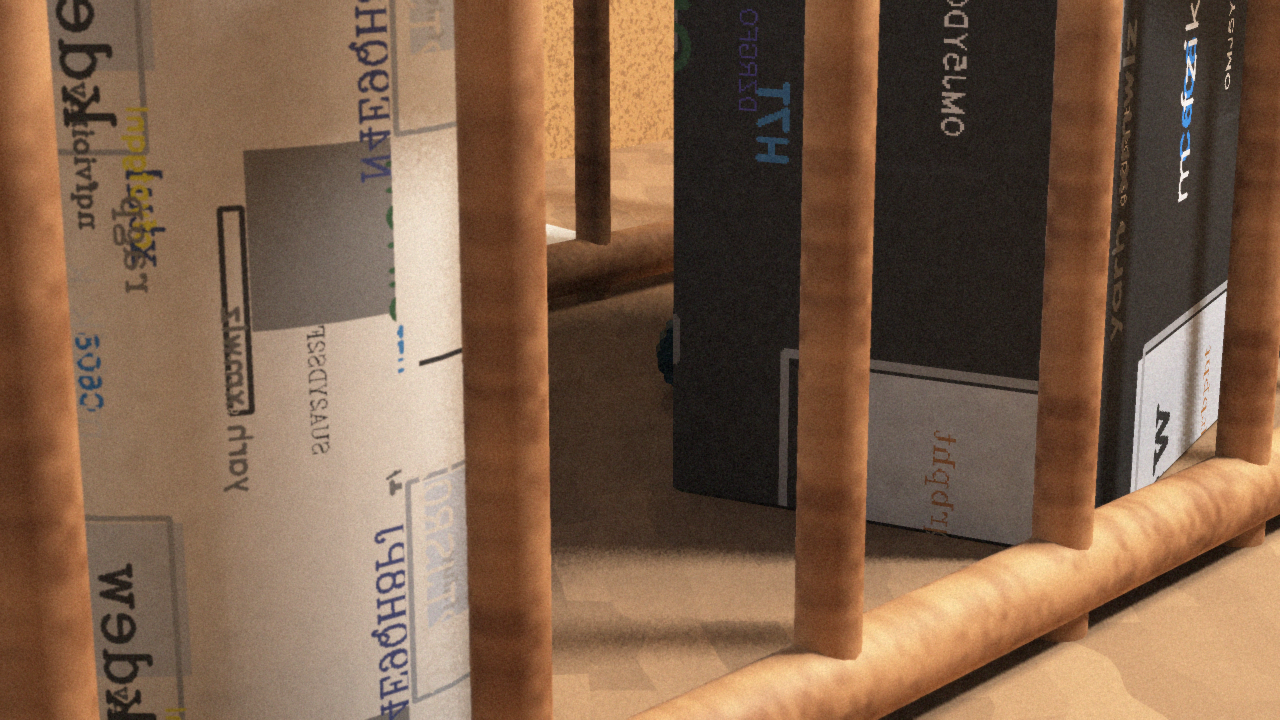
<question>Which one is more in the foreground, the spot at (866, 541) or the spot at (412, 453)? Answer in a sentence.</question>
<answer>That's the spot at (412, 453).</answer>
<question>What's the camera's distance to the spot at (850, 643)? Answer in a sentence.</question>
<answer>It's about 0.214 m away.</answer>
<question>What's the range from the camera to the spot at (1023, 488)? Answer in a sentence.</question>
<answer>The camera is 0.277 m from the spot at (1023, 488).</answer>
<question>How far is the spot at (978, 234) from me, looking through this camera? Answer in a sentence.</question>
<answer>Its depth is about 0.272 m.</answer>
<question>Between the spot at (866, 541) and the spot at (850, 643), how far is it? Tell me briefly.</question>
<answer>Close to 0.070 m.</answer>
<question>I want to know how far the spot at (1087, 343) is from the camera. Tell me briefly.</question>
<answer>Roughly 0.240 m.</answer>
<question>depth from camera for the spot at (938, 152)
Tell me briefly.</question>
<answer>About 0.272 m.</answer>
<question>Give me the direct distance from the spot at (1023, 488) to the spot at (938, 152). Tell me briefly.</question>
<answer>roughly 0.046 m</answer>
